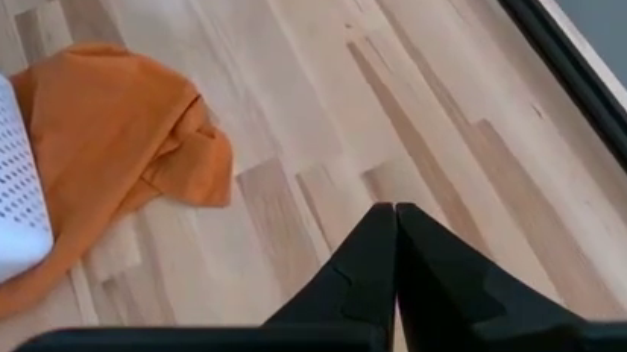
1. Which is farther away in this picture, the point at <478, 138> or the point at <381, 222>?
point at <478, 138>
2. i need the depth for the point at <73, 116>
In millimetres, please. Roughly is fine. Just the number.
414
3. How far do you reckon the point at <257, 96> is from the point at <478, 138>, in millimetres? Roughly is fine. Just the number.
190
